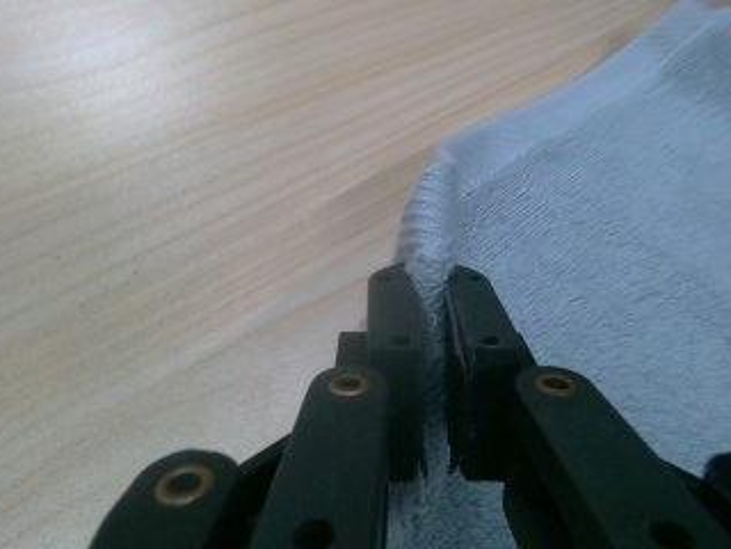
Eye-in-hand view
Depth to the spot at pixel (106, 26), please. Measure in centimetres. roughly 17 centimetres
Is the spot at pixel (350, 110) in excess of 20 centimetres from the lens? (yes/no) no
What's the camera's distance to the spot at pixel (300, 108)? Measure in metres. roughly 0.16 metres
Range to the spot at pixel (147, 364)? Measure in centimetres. roughly 11 centimetres
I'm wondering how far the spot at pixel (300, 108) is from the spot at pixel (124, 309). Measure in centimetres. roughly 9 centimetres
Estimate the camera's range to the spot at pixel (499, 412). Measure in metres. roughly 0.08 metres
